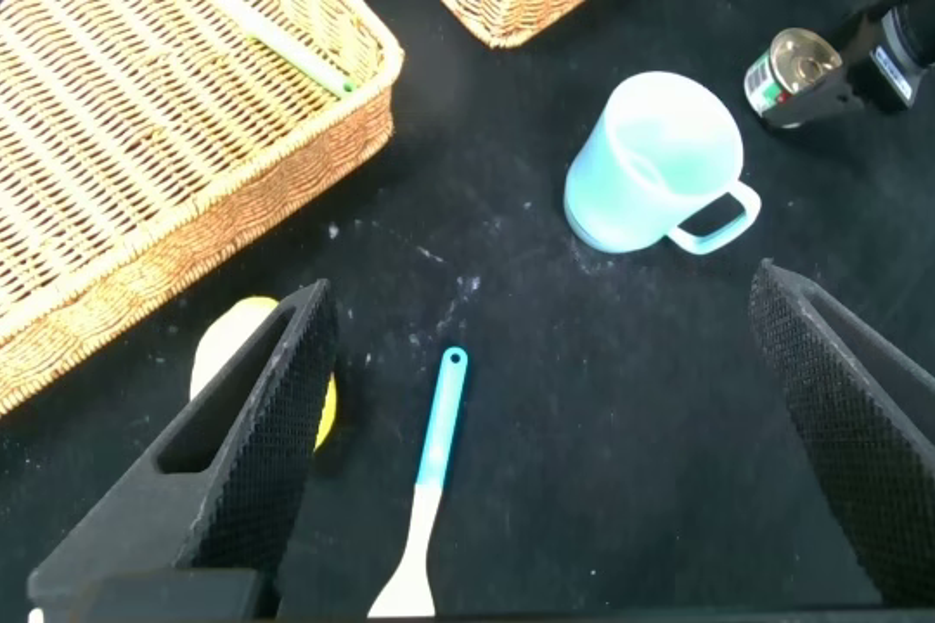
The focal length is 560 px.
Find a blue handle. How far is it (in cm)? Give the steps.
Location: (452, 364)
Edge pixels: (429, 484), (457, 348)
Apparent size = √((457 − 429)² + (484 − 348)²) = 139 px
Physical size ≈ 7.5 cm
Depth = focal length × physical size ÷ apparent size = 560 × 7.5 ÷ 139 = 30.2 cm
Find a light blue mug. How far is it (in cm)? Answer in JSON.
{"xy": [657, 165], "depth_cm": 34.9}
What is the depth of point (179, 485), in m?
0.073
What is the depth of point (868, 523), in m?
0.086
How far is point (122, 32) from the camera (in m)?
0.333
